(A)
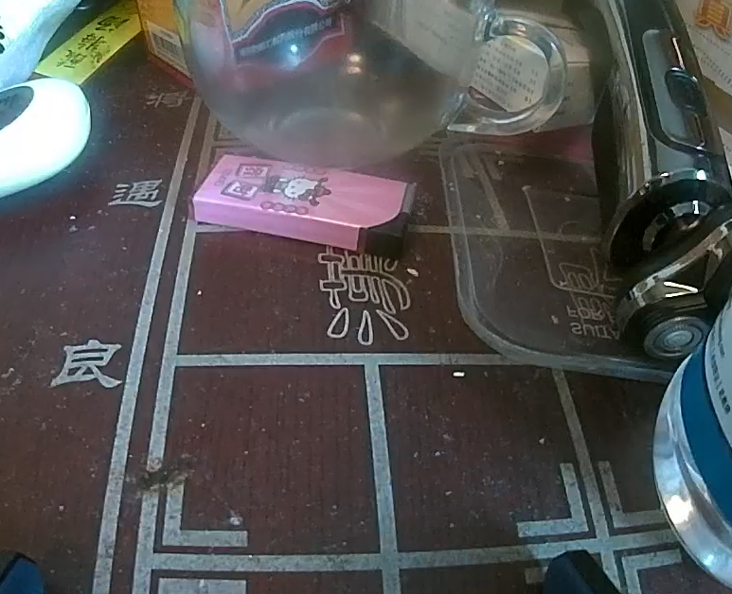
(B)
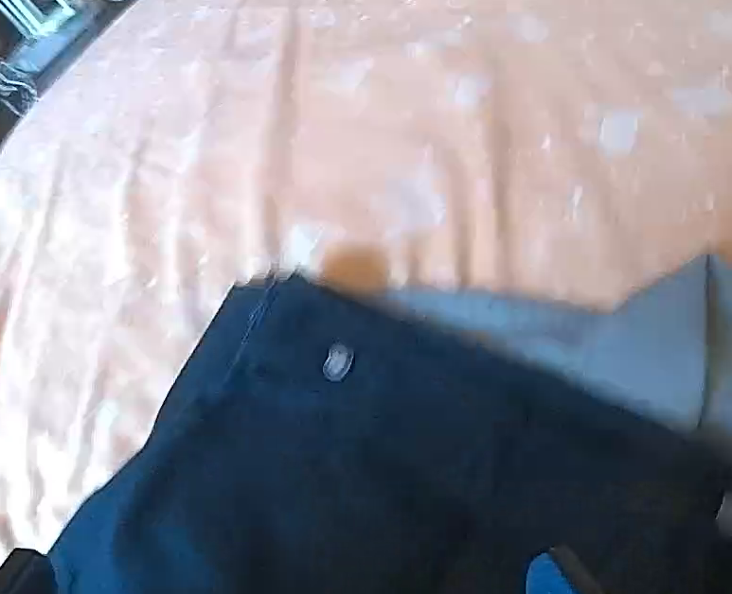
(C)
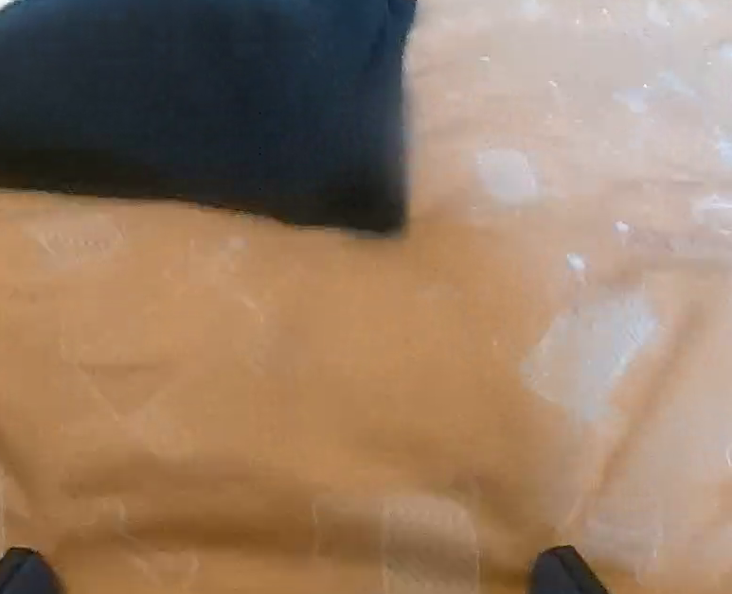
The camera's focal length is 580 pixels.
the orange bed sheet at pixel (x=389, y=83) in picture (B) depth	15.9 inches
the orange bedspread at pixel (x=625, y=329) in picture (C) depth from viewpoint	6.7 inches
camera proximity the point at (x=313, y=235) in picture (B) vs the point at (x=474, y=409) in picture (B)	The point at (x=474, y=409) in picture (B)
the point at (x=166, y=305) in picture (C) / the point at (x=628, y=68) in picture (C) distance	13.3 inches
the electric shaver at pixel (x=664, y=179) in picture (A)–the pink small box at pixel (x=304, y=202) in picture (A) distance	4.5 inches
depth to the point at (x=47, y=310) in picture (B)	15.2 inches
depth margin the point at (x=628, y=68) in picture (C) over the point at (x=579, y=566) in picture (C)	9.4 inches
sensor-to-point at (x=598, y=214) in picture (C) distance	8.3 inches
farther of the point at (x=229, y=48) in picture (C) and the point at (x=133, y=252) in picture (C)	The point at (x=229, y=48) in picture (C)
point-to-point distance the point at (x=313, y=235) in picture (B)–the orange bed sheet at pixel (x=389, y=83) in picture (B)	5.7 inches
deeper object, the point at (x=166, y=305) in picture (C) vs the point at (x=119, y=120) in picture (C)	The point at (x=119, y=120) in picture (C)
